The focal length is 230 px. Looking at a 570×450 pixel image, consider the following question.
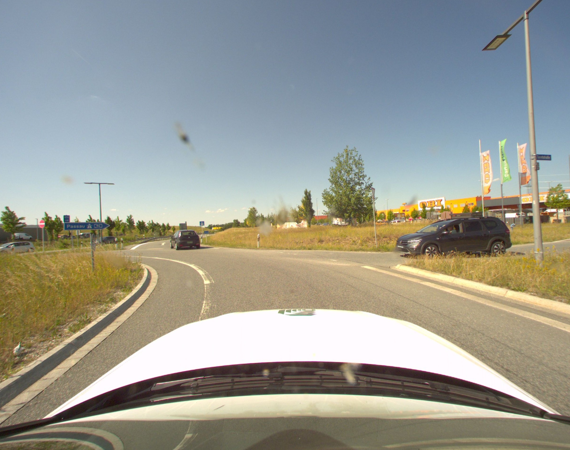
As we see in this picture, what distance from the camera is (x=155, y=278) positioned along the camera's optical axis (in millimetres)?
6986

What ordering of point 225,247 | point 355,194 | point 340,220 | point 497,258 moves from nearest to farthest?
1. point 497,258
2. point 225,247
3. point 355,194
4. point 340,220

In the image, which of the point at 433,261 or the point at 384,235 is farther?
the point at 384,235

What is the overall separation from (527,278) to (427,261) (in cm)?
222

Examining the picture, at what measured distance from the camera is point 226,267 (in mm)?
8371

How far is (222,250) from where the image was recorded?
1544cm

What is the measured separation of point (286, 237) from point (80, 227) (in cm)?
2017

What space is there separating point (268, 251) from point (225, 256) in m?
2.66

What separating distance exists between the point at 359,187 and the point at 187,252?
72.2 ft

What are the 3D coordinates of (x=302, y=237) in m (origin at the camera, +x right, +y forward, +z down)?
(1.49, 19.21, 0.99)

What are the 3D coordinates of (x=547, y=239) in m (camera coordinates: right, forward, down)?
(16.76, 13.95, 0.91)

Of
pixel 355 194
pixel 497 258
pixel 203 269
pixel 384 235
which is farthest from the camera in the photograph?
pixel 355 194

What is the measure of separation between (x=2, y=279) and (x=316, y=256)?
9242mm

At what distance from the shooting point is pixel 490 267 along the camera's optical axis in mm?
5589

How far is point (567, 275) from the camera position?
15.0 feet

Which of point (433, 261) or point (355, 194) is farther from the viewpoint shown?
point (355, 194)

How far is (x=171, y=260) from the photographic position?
1109cm

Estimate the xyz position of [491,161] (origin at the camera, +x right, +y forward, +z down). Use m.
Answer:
(20.63, 21.97, -6.26)

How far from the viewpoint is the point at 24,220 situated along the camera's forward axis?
132ft

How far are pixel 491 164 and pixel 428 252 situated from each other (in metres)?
22.5

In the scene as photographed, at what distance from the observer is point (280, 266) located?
8.23 metres

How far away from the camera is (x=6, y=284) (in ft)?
18.2

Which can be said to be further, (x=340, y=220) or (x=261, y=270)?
(x=340, y=220)
